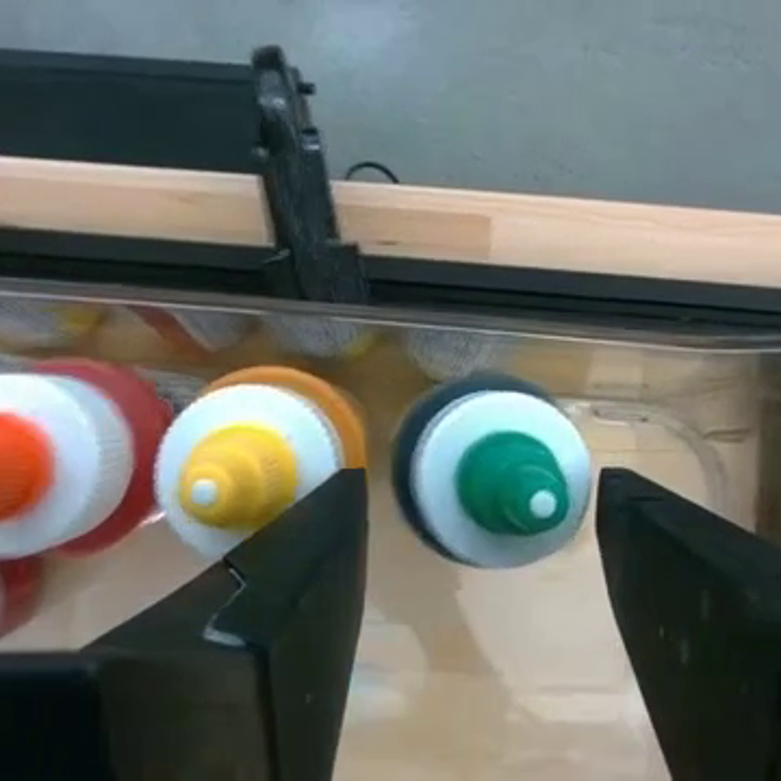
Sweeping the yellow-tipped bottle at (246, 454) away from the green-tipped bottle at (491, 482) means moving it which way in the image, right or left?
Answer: left
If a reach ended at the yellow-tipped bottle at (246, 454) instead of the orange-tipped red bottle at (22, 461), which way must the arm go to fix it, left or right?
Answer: left
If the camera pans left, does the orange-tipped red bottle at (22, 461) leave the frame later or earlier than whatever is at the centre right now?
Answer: later
